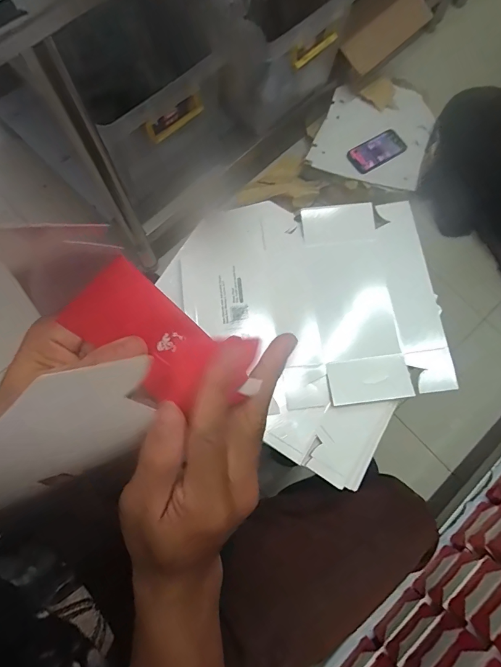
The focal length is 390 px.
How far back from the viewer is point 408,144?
3.597ft

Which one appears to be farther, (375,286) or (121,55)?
(121,55)

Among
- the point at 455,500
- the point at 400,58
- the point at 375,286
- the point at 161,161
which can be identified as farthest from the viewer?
the point at 400,58

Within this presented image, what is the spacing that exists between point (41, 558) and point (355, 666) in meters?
0.664

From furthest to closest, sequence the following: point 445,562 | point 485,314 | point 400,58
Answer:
point 400,58 > point 485,314 > point 445,562

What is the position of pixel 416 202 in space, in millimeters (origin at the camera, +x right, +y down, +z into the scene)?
(511, -404, 1195)

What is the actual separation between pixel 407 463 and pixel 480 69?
4.869 feet

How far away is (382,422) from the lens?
0.506 meters

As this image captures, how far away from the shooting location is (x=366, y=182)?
1048 mm

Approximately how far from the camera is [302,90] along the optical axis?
1.025 meters

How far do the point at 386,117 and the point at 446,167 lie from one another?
0.227 meters

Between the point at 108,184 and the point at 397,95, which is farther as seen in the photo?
the point at 397,95

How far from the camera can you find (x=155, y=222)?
99.0 cm

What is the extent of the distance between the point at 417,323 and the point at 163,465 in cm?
44.9

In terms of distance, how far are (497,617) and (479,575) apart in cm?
9.3

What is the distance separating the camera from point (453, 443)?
1030mm

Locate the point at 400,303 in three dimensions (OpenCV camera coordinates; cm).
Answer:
(21.8, -4.3, 56.3)

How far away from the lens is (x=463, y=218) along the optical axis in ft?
3.664

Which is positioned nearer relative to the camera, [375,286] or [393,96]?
[375,286]

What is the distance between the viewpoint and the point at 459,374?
108.3 centimetres

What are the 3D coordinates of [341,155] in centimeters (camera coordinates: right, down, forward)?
(25.4, -49.7, 108.3)

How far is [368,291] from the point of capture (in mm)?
573

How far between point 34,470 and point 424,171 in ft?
4.033
